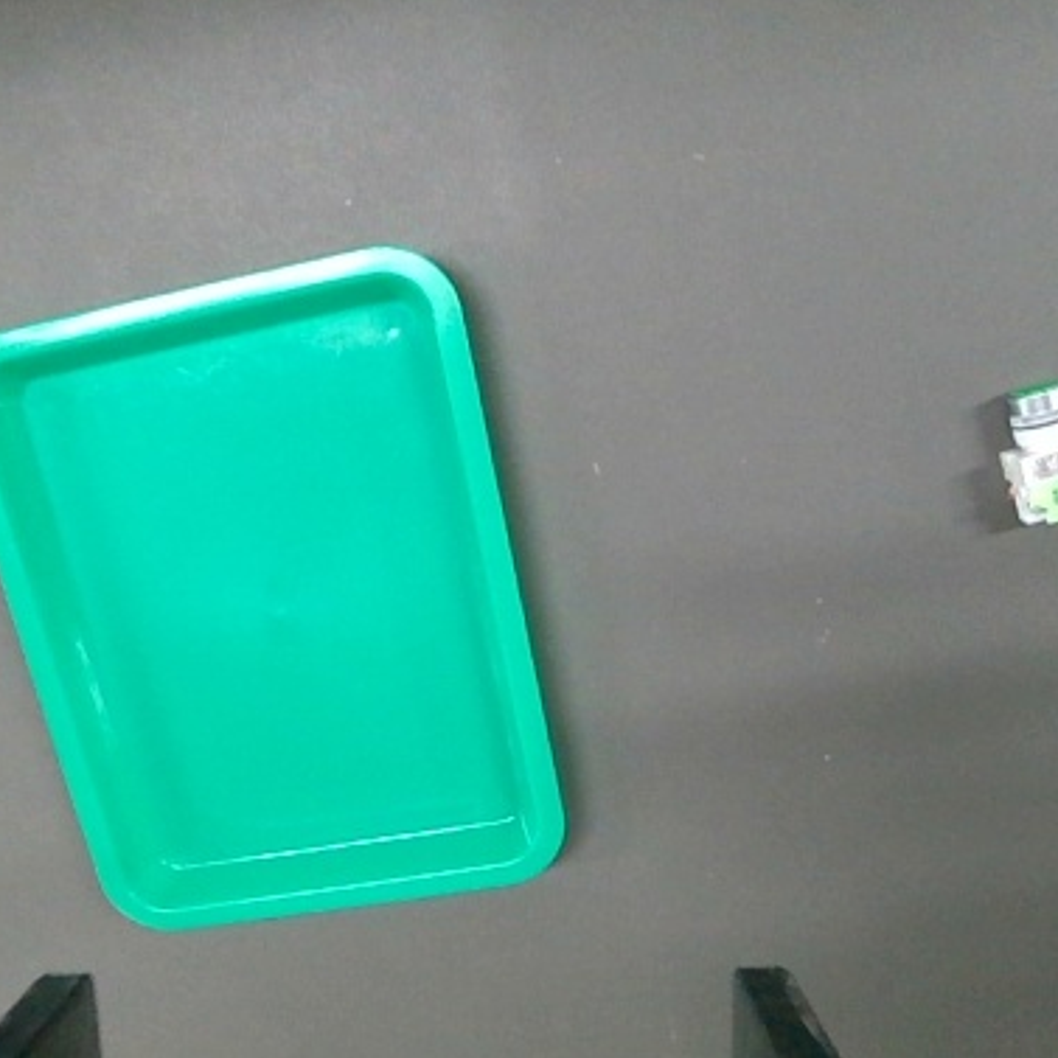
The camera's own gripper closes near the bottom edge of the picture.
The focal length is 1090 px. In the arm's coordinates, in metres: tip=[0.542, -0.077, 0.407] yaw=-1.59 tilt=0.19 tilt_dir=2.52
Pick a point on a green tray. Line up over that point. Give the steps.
Green tray: pixel (234, 481)
Where the gripper would land: (553, 562)
Error right in the picture ~ -0.165 m
Error up in the picture ~ 0.044 m
Picture right, in the arm's axes = (cos(yaw), sin(yaw)) = (cos(-1.59), sin(-1.59)) = (-0.019, -1.000)
Picture up, in the arm's axes = (-sin(yaw), cos(yaw)) = (1.000, -0.019)
Move = error right * picture right + error up * picture up = -0.165 * (-0.019, -1.000) + 0.044 * (1.000, -0.019) = (0.047, 0.164) m
Target = tip + move = (0.542, -0.077) + (0.047, 0.164) = (0.589, 0.087) m
Distance to move = sqrt(0.047**2 + 0.164**2) = 0.171 m
Lined up already (within 0.02 m)? 0.171 >= 0.02, so no
